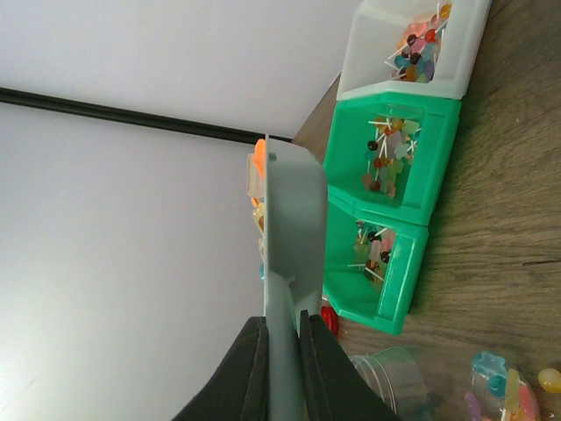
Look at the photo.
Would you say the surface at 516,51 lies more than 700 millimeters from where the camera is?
No.

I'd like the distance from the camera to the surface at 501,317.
About 27.2 centimeters.

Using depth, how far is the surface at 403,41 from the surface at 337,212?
About 24.2 centimeters.

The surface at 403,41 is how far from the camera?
About 44.1 centimeters.

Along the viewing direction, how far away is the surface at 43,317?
About 81.0 centimeters.

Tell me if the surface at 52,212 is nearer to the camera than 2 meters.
Yes.

